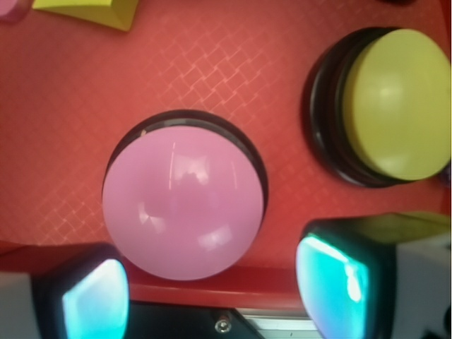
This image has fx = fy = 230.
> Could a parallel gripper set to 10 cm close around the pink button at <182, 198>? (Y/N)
Y
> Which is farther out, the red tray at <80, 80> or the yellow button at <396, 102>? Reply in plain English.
Seen from the camera, of the red tray at <80, 80> and the yellow button at <396, 102> the further one is the red tray.
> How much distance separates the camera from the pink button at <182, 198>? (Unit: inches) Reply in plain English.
In this image, the depth of the pink button at <182, 198> is roughly 3.9 in.
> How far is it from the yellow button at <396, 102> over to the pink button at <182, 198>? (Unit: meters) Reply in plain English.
The segment joining the yellow button at <396, 102> and the pink button at <182, 198> has a length of 0.102 m.
